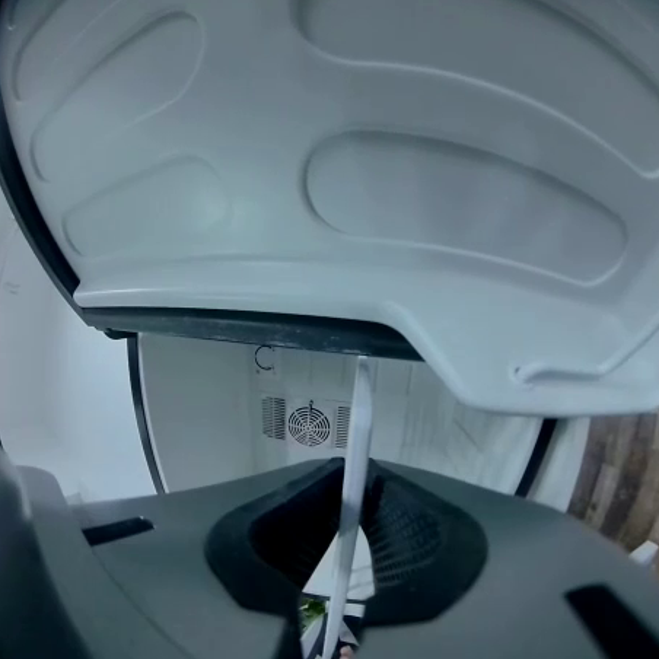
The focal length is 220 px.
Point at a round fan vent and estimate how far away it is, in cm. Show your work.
Position in the image: (309, 422)
Opposite edges: (296, 408), (321, 442)
Span in the image = sqrt((321 - 296)^2 + (442 - 408)^2) = 42 px
Actual span ≈ 8.0 cm
Depth = focal length * actual span / span in the image = 220 * 8.0 / 42 = 41.9 cm
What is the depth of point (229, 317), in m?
0.102
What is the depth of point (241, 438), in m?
0.378
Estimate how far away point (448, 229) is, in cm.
7.0
